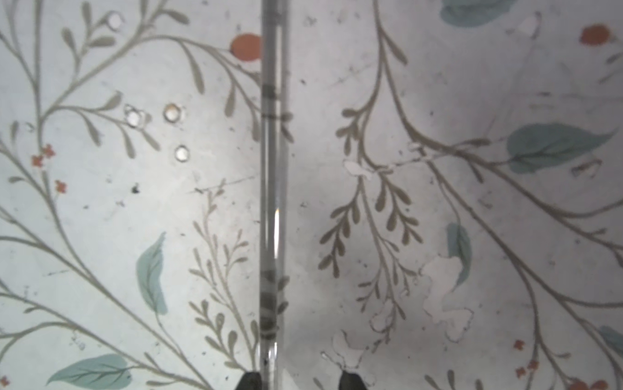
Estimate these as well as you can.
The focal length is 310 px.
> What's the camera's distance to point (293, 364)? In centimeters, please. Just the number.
11.1
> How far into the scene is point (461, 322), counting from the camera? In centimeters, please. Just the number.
10.8
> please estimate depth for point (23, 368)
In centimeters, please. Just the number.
11.2
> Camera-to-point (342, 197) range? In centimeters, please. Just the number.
10.2
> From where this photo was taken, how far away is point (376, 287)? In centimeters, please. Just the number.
10.6
